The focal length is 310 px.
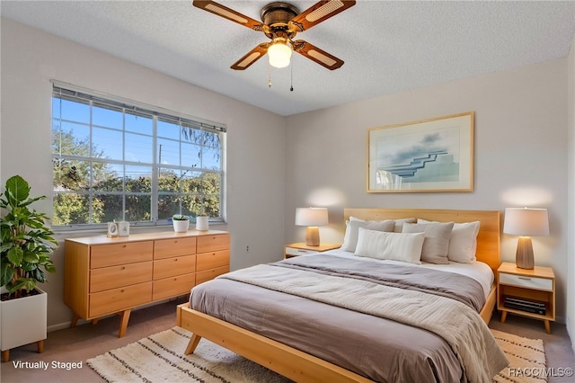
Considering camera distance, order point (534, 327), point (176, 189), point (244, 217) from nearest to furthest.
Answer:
point (534, 327), point (176, 189), point (244, 217)

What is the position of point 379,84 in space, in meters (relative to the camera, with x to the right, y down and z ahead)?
(1.12, -1.30, 3.79)

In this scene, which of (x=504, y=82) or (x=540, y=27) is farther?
(x=504, y=82)

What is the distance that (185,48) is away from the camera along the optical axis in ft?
9.57

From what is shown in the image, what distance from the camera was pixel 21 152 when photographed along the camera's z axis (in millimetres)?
2586

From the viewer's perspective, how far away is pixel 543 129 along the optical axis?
3.15 metres

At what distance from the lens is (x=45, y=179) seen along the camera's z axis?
2738 millimetres

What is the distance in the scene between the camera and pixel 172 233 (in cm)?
338

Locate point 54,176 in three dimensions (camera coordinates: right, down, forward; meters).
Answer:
(-2.10, -0.13, 2.82)

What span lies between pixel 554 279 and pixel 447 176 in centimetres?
141

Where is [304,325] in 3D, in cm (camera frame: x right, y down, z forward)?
(9, 74, 173)

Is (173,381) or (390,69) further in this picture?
(390,69)

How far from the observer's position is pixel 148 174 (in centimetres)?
354

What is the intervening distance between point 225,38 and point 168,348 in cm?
262

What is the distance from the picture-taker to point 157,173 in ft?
11.8

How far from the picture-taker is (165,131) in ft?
12.1

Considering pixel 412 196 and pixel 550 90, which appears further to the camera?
pixel 412 196

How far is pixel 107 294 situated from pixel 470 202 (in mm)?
3780

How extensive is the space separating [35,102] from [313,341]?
296cm

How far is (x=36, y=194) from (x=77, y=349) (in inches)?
52.6

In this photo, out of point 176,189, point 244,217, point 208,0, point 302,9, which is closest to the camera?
point 208,0

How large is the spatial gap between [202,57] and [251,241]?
260cm

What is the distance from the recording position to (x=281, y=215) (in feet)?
17.1
